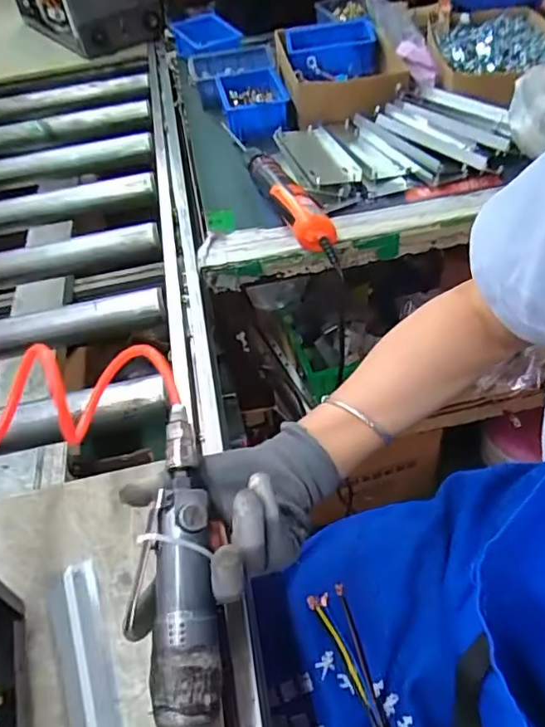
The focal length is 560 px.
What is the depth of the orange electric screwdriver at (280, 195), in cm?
72.2
